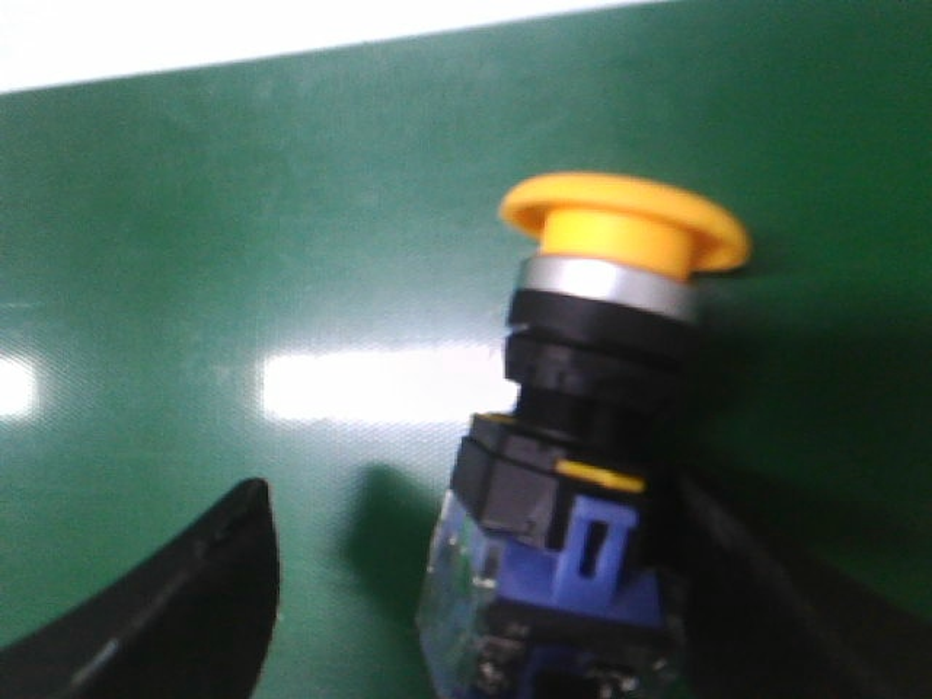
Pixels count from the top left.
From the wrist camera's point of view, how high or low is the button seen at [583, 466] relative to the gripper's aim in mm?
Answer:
22 mm up.
